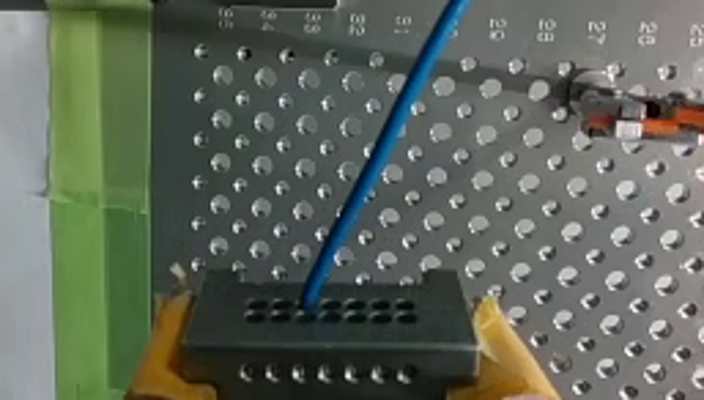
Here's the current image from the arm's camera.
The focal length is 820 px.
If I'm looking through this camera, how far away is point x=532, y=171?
362 millimeters
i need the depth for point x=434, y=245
373 millimeters
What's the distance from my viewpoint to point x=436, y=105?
363 millimeters
